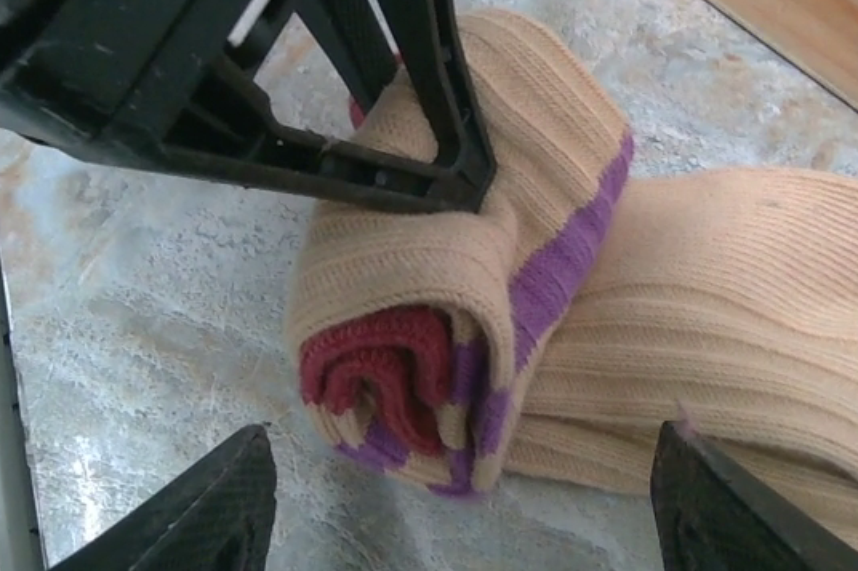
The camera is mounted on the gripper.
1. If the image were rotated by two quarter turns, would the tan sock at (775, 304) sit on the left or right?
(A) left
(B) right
(A)
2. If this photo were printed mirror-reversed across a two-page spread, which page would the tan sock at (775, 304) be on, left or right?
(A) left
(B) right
(A)
